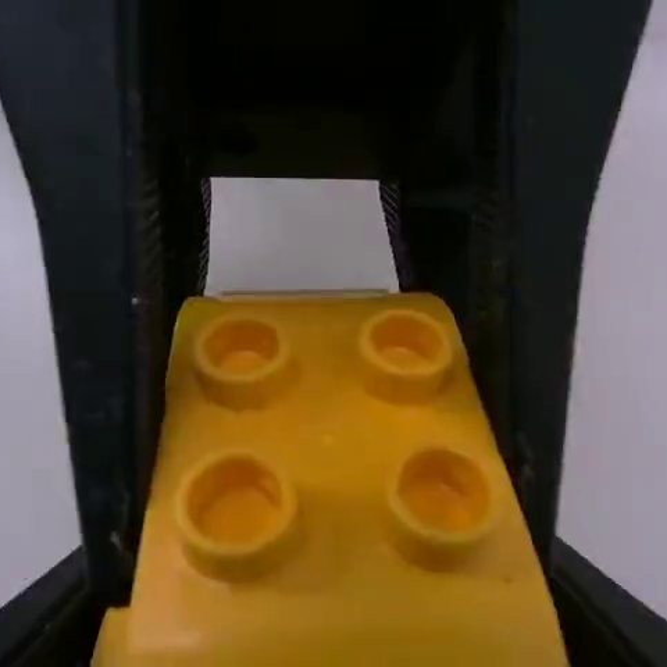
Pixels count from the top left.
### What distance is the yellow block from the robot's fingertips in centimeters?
~4.9 cm

